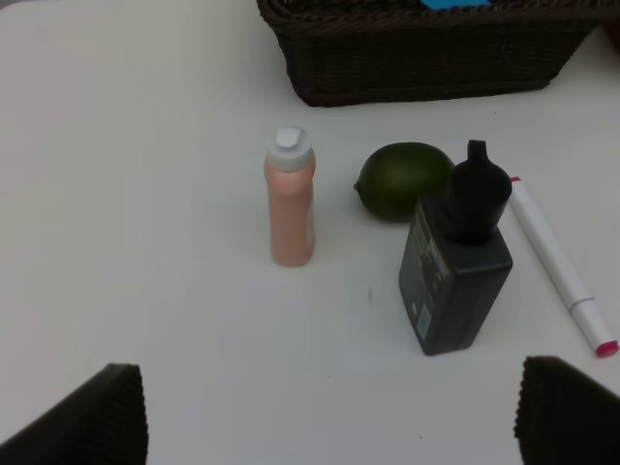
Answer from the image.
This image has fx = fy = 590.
Is the green fruit located at (401, 171) sitting left or right of the pink bottle in the photo? right
With respect to the image's vertical axis, is the green fruit located at (401, 171) displaced down or up from the dark basket located at (354, 52)? down
Is the pink bottle too wide to be grasped by fingers that can open only to 4.8 cm? Yes or no? no
With respect to the picture, does the dark basket located at (354, 52) head down or up to reach the pink bottle? down
